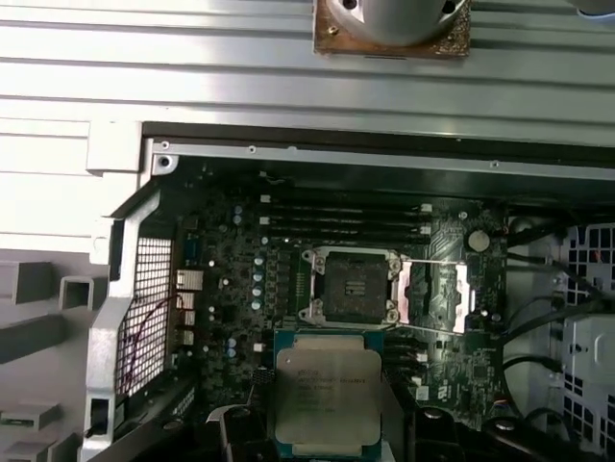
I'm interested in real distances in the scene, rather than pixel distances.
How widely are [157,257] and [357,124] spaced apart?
233 mm

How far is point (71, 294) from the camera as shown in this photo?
34.6cm

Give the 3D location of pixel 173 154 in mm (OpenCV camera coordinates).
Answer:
(-76, -46, 217)

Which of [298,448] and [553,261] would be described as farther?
[553,261]

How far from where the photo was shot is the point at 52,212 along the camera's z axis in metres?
0.388

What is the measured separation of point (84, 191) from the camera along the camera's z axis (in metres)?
0.389

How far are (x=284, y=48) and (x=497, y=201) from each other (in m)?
0.262

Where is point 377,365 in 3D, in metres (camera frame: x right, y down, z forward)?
(0.029, 0.052, 0.152)

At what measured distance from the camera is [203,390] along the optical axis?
0.358m

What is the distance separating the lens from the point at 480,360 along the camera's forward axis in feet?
1.173

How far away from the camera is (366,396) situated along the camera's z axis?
0.152 metres

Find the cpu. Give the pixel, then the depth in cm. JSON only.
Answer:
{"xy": [327, 398], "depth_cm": 15.2}

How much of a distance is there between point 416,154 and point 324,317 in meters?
0.193

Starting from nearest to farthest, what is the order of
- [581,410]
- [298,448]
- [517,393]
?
1. [298,448]
2. [581,410]
3. [517,393]

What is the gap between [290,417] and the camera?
15.2 centimetres

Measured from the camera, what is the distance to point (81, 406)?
0.372 m

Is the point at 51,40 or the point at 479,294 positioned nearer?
the point at 479,294

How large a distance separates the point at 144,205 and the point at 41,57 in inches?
11.70
